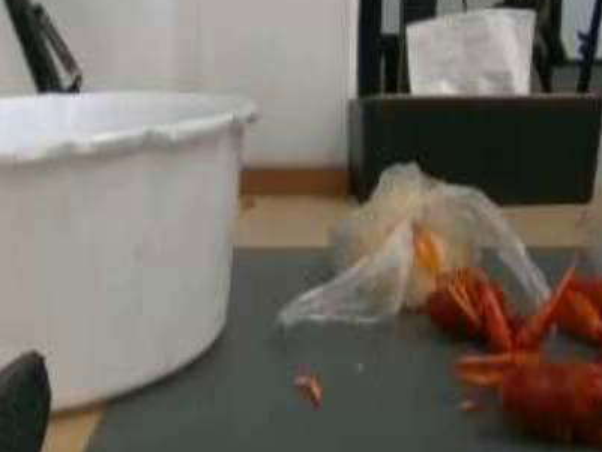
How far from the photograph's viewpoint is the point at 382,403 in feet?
1.054

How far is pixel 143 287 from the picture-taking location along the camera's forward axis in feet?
1.037

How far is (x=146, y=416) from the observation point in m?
0.311

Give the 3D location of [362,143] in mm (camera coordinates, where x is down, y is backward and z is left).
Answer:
(-56, -679, -56)

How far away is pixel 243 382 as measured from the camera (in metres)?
0.340

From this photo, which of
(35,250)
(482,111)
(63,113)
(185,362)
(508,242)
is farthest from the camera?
(482,111)

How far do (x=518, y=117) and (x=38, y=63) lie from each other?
43.1cm

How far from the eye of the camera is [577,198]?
706 millimetres

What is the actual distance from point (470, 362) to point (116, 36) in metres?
0.550

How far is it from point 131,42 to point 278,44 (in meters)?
0.159

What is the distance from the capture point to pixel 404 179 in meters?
0.443

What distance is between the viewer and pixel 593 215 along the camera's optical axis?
66.9 cm

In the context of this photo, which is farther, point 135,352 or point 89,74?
point 89,74

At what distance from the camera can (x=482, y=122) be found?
26.77 inches

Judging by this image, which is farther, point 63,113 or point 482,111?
point 482,111

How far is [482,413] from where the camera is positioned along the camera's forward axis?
0.312 metres

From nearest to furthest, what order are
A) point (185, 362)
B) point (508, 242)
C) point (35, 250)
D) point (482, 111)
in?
point (35, 250) → point (185, 362) → point (508, 242) → point (482, 111)

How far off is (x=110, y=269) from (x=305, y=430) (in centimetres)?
9.5

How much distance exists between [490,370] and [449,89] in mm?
434

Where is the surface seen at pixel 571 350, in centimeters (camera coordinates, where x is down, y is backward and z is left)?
(4.8, -37.6, -13.9)

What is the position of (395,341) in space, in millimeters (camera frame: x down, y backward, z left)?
(46, -382, -49)

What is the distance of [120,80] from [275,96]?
168 mm
